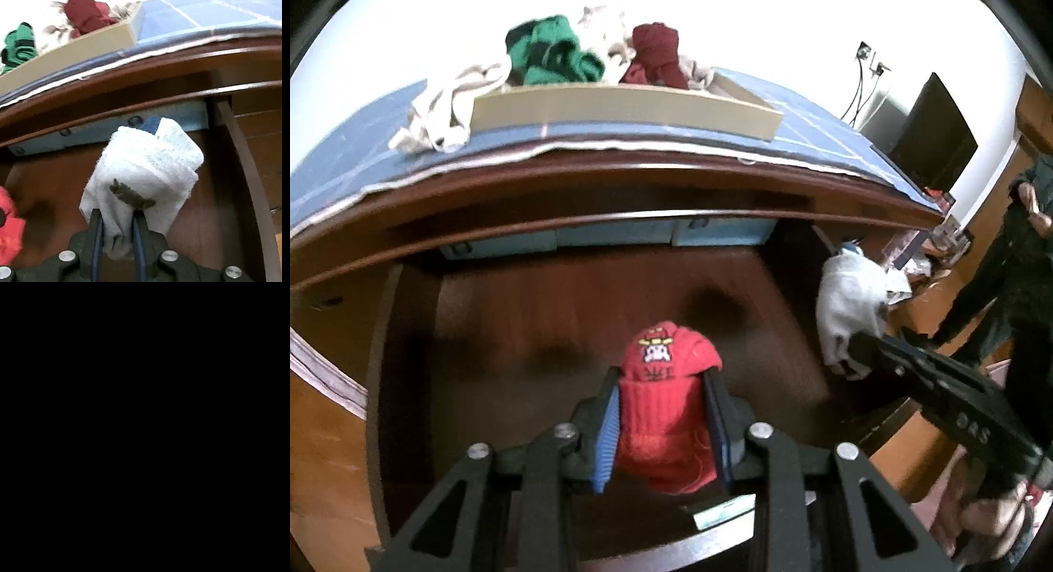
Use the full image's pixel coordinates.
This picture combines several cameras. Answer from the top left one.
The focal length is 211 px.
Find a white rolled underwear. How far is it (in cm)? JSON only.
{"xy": [147, 165], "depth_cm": 10.2}
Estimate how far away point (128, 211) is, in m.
0.10
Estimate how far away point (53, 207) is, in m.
0.30
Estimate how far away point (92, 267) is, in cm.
7.0
